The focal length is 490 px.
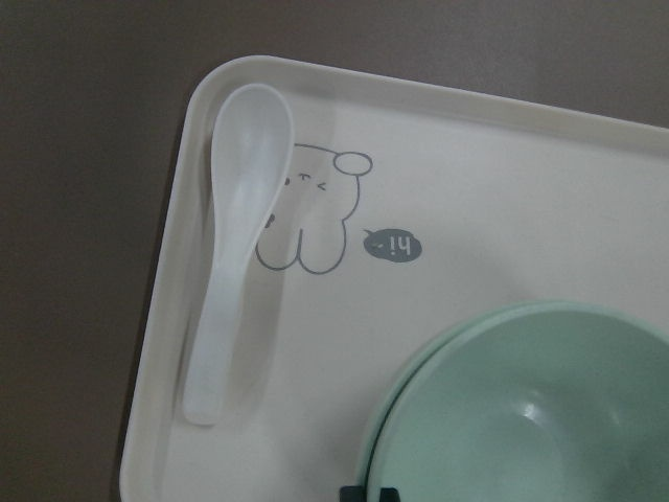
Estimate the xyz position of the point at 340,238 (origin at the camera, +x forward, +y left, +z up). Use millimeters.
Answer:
(232, -2, 7)

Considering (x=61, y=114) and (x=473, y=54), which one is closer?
(x=61, y=114)

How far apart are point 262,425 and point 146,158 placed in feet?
0.44

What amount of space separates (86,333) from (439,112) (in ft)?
0.65

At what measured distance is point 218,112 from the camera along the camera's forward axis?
0.21 m

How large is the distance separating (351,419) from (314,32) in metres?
0.19

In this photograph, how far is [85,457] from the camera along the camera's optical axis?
20.2cm

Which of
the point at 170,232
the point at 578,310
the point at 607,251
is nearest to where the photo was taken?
the point at 578,310

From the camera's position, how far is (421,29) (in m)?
0.26

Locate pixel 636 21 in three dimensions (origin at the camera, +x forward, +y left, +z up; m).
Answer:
(0.277, -0.173, 0.133)

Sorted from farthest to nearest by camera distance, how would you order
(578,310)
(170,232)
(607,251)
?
1. (607,251)
2. (170,232)
3. (578,310)

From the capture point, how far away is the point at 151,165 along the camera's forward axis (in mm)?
227

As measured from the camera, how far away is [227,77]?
9.05 inches

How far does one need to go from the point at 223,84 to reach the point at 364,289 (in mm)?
118

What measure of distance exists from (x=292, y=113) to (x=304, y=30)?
4.6cm

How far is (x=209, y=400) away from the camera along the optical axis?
19.9 cm

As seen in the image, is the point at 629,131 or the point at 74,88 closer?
the point at 74,88

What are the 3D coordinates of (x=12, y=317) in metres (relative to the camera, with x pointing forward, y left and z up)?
(0.208, 0.138, -0.027)

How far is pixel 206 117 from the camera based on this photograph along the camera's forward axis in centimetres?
22.9

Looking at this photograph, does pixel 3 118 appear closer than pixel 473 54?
Yes

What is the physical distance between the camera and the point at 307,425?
0.707 ft

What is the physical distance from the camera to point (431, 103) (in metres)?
0.25

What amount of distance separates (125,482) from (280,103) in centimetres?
17.2
